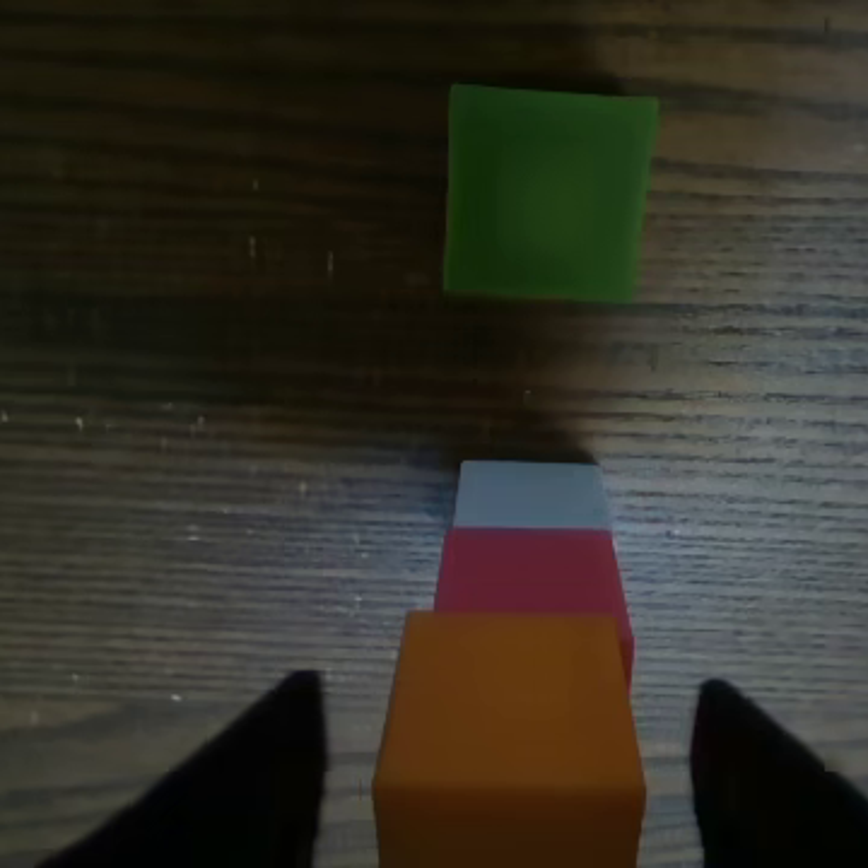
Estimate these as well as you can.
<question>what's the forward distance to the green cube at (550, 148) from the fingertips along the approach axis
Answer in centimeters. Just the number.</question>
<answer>3.5</answer>
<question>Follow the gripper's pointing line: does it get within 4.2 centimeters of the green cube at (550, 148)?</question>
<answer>no</answer>
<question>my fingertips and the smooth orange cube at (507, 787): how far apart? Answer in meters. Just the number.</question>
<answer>0.024</answer>
